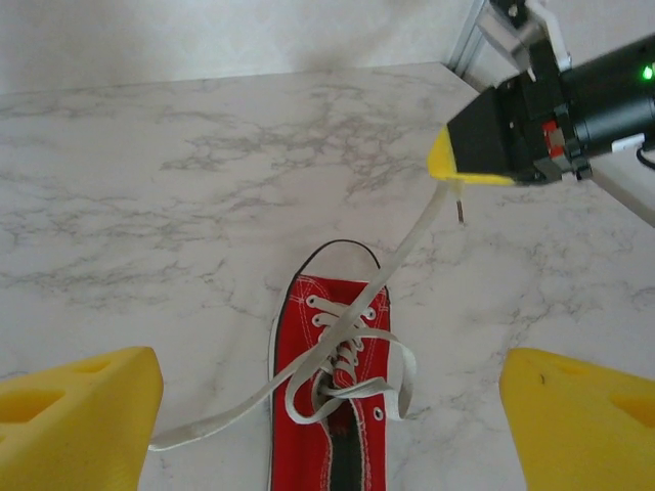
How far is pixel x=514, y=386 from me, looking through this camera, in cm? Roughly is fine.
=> Approximately 9 cm.
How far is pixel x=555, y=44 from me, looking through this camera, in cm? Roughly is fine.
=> Approximately 24 cm.
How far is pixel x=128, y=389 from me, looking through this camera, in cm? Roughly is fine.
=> Approximately 8 cm.
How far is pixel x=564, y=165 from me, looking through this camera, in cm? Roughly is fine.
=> Approximately 23 cm.
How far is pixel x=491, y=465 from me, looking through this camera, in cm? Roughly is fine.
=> Approximately 28 cm.
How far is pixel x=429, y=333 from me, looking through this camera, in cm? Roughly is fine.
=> Approximately 35 cm.
